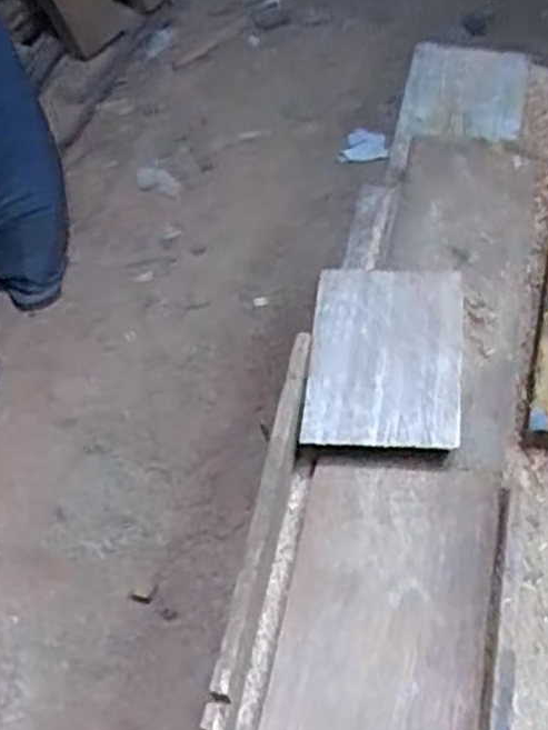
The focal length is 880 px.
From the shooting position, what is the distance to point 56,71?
1.916m

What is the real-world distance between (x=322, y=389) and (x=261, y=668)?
18.8 cm

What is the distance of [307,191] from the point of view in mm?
1743

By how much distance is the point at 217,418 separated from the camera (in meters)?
1.401

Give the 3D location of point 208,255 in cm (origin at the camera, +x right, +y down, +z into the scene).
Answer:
(-11.4, -19.4, 158.7)

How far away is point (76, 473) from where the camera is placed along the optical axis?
1.387 meters

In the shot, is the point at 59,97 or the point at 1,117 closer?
the point at 1,117

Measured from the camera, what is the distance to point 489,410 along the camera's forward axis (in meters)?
0.610

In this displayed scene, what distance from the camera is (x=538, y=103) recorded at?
33.72 inches

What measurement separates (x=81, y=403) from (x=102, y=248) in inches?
12.94

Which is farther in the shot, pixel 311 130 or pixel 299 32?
pixel 299 32

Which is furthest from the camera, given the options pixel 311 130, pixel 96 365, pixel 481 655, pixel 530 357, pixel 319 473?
pixel 311 130

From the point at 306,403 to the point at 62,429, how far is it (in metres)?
0.914

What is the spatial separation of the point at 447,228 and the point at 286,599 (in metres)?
0.330

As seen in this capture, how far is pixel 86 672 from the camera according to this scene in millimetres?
1204

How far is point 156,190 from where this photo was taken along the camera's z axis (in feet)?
5.578

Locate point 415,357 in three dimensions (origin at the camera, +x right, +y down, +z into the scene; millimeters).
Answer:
(100, -5, 615)

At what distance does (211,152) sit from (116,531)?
0.816 meters

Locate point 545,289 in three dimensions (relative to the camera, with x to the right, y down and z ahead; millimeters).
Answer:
(227, -63, 721)

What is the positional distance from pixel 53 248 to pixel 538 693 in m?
1.173

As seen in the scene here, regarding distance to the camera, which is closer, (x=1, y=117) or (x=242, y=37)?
(x=1, y=117)

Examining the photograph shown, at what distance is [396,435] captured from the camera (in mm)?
572

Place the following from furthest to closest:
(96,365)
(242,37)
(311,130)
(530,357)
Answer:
(242,37) > (311,130) > (96,365) > (530,357)
